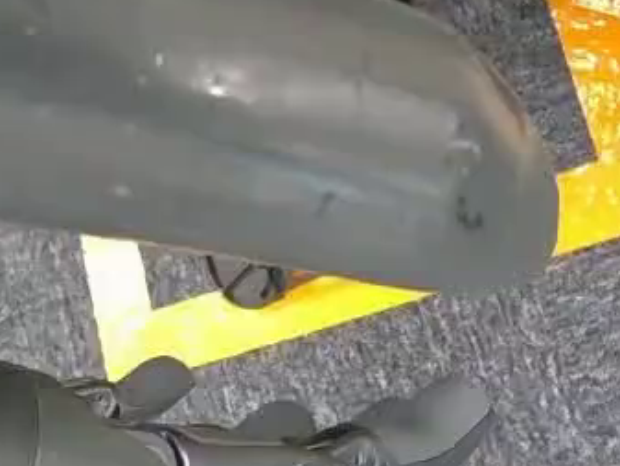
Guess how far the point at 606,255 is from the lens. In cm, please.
60.4 centimeters.

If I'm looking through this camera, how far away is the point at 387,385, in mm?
651 millimeters.

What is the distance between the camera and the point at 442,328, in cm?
64.0 centimeters.

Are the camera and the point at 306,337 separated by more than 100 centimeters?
No.

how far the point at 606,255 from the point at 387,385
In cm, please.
19.7 centimeters.

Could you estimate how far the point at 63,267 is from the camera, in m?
0.775 meters.

